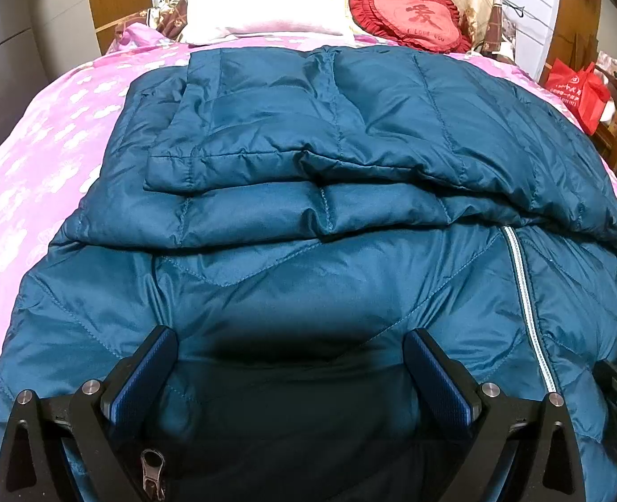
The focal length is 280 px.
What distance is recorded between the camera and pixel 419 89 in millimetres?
135

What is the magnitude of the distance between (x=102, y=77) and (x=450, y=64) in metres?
0.567

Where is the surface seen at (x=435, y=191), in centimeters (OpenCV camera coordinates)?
(6.2, -2.9, 12.2)

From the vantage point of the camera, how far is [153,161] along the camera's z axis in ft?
0.362

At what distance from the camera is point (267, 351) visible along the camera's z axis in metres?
0.097

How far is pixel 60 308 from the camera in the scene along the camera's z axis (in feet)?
0.276

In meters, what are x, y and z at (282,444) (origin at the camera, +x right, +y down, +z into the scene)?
(-0.008, 0.066, 0.077)

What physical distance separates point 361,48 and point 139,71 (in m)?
0.434

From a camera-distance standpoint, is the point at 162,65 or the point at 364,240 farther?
the point at 162,65

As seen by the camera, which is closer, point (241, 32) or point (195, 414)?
point (195, 414)

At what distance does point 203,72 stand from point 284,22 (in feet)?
1.810

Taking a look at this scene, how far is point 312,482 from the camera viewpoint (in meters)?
0.068

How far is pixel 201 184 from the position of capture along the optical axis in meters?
0.112

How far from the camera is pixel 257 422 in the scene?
0.082 metres

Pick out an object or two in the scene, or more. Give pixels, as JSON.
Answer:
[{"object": "pink flowered bedspread", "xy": [26, 179]}, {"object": "red heart cushion", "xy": [409, 13]}, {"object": "white pillow", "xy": [267, 5]}]

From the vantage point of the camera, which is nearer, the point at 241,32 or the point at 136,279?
the point at 136,279

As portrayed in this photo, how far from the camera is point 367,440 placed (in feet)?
0.264

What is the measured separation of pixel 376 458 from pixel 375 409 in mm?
19
